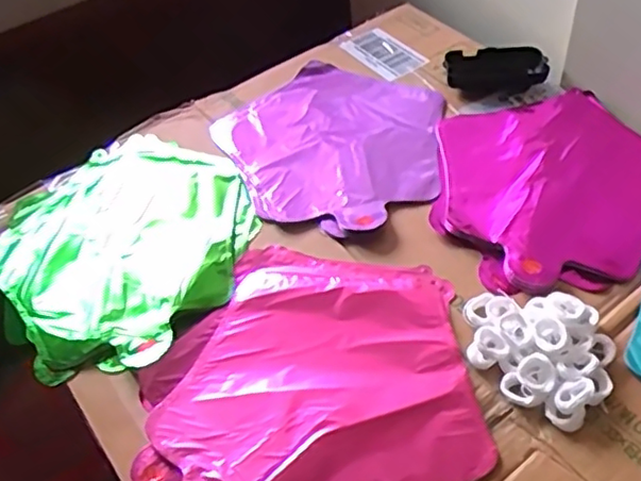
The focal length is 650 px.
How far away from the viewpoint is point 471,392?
1.558 feet

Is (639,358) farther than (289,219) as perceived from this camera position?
No

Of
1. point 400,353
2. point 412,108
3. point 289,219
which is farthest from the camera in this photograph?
point 412,108

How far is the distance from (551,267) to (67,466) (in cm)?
89.6

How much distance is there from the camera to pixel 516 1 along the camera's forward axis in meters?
1.255

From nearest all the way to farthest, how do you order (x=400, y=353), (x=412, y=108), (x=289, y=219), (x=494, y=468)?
1. (x=494, y=468)
2. (x=400, y=353)
3. (x=289, y=219)
4. (x=412, y=108)

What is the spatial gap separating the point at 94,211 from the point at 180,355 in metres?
0.204

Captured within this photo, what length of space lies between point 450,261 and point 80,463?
2.678 feet

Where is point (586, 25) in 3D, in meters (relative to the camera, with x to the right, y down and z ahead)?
(0.278, -0.225, 0.672)

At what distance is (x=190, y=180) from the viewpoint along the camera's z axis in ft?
2.117

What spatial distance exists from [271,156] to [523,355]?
330 millimetres

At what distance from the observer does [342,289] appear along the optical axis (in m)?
0.546

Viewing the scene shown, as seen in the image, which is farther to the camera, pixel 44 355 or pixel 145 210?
pixel 145 210

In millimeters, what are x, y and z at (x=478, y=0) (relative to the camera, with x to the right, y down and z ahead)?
(307, -464, 1248)

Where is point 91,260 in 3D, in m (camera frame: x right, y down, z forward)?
(-0.206, 0.018, 0.594)

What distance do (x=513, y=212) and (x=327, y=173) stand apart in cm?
18.2

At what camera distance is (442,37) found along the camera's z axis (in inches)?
31.39

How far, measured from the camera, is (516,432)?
1.506ft

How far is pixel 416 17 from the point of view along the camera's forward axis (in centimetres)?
83.2

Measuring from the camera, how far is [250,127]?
70.9cm

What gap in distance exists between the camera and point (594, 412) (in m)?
0.461

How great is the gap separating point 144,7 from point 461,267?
72.3 centimetres

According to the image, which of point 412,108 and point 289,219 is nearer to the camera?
point 289,219
